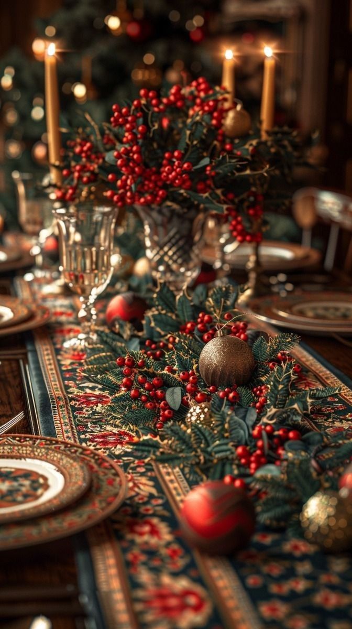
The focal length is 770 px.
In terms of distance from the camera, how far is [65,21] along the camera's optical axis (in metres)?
3.79

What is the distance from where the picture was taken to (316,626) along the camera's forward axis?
1.88ft

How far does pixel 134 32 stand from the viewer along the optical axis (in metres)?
3.65

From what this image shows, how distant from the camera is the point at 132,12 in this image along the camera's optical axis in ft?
12.3

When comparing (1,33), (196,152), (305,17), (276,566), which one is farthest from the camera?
(1,33)

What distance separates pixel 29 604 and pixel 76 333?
32.5 inches

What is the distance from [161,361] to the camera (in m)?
1.10

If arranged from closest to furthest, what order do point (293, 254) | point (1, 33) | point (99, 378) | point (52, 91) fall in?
1. point (99, 378)
2. point (52, 91)
3. point (293, 254)
4. point (1, 33)

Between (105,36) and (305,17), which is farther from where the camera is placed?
(305,17)

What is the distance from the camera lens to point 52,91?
1.62 meters

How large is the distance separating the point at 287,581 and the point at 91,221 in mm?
820

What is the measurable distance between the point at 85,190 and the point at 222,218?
27 cm

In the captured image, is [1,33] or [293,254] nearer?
[293,254]

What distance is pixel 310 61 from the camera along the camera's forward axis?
4844 mm

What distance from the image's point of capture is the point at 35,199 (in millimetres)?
1831

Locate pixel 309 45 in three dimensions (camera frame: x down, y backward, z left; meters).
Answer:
(-1.68, -4.84, -0.84)

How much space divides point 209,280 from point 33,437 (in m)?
0.94

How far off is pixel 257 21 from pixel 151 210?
417 centimetres

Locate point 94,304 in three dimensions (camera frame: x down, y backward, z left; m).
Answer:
(-0.02, -1.45, 0.15)

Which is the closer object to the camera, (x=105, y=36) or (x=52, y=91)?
(x=52, y=91)

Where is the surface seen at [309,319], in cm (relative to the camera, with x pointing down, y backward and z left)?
(1, -142, -25)

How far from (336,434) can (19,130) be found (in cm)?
362

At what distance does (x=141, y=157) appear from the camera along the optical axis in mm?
1362
